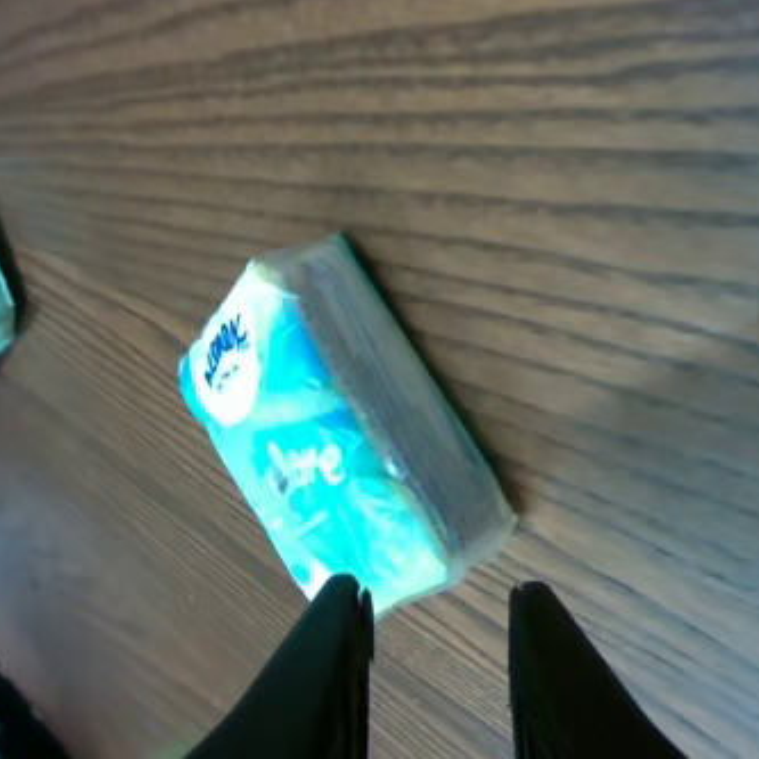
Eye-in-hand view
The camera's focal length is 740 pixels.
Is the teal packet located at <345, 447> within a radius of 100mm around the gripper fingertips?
yes
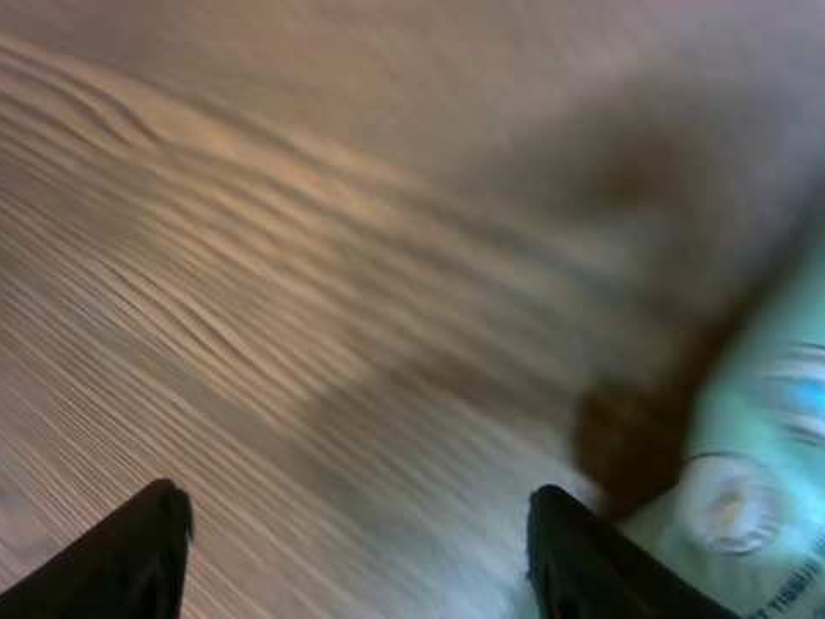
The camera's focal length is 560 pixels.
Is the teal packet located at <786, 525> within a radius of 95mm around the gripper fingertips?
yes
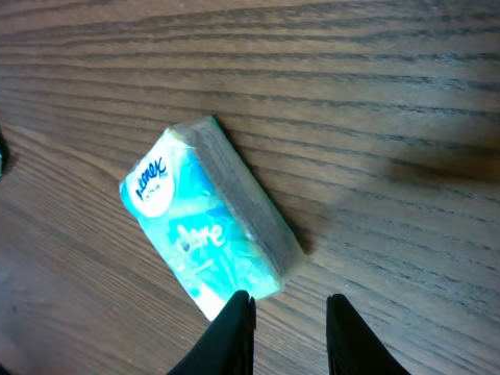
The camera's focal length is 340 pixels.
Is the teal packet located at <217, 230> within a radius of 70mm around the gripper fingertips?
yes
